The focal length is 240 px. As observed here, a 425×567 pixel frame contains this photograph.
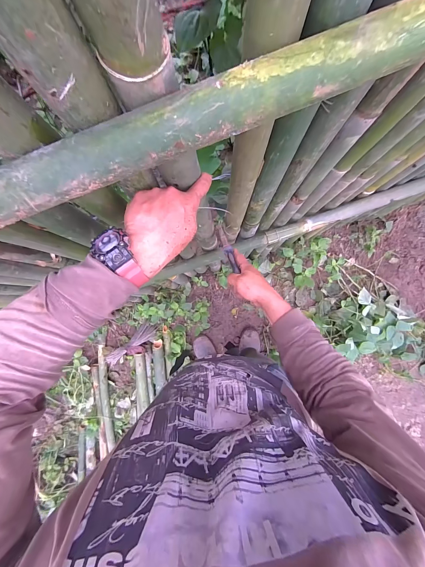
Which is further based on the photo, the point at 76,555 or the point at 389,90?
the point at 389,90

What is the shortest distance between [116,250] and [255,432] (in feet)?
0.803

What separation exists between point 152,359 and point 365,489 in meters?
1.246

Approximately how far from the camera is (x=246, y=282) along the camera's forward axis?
505mm

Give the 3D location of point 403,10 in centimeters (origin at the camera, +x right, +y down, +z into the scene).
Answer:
(13.2, -18.8, 16.6)

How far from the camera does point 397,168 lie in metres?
0.578

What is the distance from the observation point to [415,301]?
1.241 meters

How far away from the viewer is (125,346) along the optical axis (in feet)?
4.290

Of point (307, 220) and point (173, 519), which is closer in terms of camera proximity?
point (173, 519)

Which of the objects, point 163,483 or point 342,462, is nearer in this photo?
point 163,483

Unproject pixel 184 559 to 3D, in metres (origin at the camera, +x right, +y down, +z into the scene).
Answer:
(-0.019, 0.183, 0.160)

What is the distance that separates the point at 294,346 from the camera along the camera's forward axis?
17.39 inches

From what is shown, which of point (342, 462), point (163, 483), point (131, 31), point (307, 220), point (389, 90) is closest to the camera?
point (131, 31)

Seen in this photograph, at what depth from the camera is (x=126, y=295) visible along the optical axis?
28.5cm

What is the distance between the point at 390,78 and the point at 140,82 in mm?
276

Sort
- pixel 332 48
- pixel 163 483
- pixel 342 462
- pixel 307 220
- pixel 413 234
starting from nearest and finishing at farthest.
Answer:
pixel 332 48
pixel 163 483
pixel 342 462
pixel 307 220
pixel 413 234

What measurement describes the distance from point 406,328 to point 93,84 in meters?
1.491

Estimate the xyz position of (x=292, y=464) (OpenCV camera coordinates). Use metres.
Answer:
(0.075, 0.169, 0.226)

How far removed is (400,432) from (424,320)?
1.300 metres

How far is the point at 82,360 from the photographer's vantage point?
4.516 feet

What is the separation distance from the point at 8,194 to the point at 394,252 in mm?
1487

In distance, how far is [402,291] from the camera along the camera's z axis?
4.115ft

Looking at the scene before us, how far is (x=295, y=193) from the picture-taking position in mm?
532
